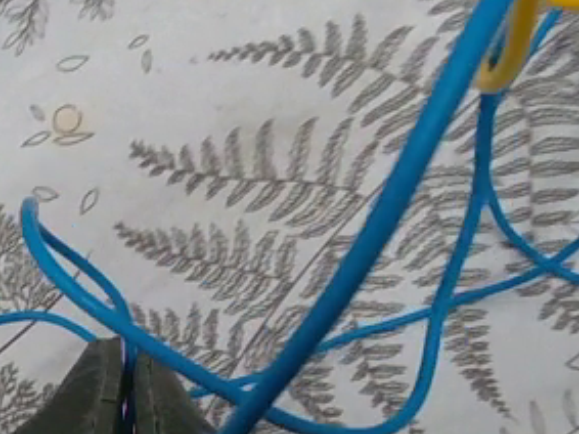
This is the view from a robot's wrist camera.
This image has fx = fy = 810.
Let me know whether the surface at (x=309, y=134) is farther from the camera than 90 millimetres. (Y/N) Y
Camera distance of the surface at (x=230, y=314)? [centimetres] I'd say 18.6 centimetres.
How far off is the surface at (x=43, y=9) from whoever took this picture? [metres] The surface at (x=43, y=9) sits about 0.200 metres away.
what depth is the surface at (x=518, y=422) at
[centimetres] 17.5 centimetres.
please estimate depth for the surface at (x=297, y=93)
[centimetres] About 18.8 centimetres.
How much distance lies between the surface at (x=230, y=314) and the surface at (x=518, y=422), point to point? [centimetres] I'd say 6.5 centimetres.
